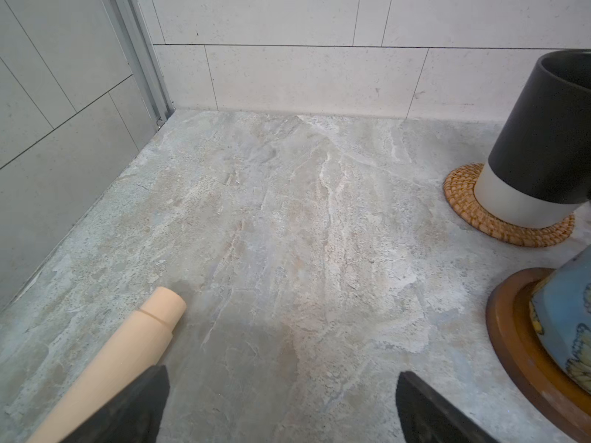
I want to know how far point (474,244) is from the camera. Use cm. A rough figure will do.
23
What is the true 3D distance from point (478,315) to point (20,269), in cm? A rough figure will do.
43
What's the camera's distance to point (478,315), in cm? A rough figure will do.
18
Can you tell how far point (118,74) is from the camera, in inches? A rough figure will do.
14
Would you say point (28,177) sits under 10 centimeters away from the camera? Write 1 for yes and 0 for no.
0
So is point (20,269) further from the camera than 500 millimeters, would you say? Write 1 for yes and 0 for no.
0
